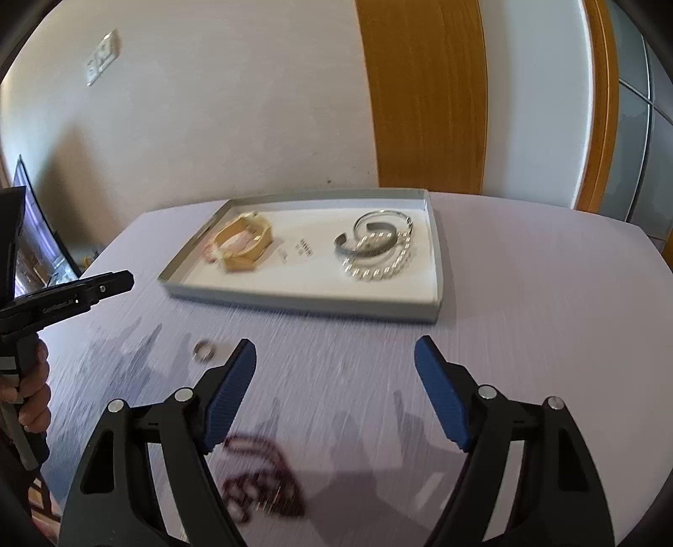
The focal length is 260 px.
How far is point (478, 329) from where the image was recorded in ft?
0.612

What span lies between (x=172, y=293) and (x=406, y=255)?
0.265 m

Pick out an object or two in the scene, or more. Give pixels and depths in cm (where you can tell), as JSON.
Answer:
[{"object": "pale wall", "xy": [210, 126], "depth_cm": 37.5}, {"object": "shallow grey tray", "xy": [303, 305], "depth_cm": 21.4}, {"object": "dark red bead necklace", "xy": [261, 480]}, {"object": "small silver ring", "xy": [204, 350]}]

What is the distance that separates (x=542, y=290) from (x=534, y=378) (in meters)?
0.099

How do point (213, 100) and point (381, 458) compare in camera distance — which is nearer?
point (381, 458)

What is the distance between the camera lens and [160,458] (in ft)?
0.431

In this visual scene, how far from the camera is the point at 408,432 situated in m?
0.141

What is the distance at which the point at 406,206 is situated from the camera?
12.78 inches

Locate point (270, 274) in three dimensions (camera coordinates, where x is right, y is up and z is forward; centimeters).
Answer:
(-7.0, 0.0, 27.2)

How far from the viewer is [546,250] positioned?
0.779 feet

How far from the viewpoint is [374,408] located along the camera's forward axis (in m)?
0.157

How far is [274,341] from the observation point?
209 millimetres

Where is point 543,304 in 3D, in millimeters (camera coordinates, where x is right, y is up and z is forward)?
(196, -29, 187)

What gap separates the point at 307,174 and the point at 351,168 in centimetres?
7.7

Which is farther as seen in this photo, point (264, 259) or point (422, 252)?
point (264, 259)

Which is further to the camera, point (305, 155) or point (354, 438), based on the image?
point (305, 155)

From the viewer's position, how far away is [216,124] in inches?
14.61

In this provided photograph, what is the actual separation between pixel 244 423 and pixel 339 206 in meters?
0.287
